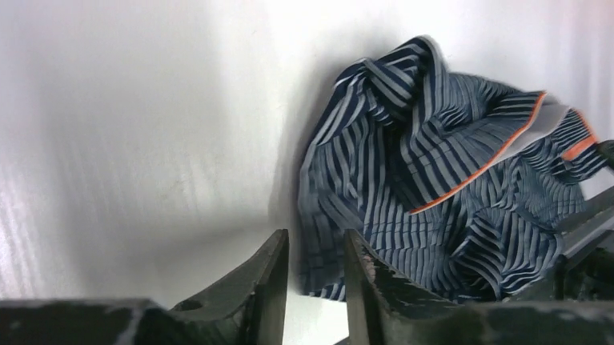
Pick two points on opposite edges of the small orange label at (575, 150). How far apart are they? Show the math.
True span ≈ 3.6 cm
Endpoints: (563, 159), (594, 138)
Apparent span = √((594 - 563)² + (159 - 138)²) = 37 px
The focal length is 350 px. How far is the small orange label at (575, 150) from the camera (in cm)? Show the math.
Distance = focal length × true span / apparent span = 350 × 3.6 / 37 = 34.1 cm
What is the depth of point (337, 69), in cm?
17.8
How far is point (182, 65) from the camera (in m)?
0.13
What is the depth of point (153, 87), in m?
0.13
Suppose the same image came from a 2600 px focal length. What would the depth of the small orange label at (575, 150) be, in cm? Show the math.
Distance = focal length × true span / apparent span = 2600 × 3.6 / 37 = 253.0 cm
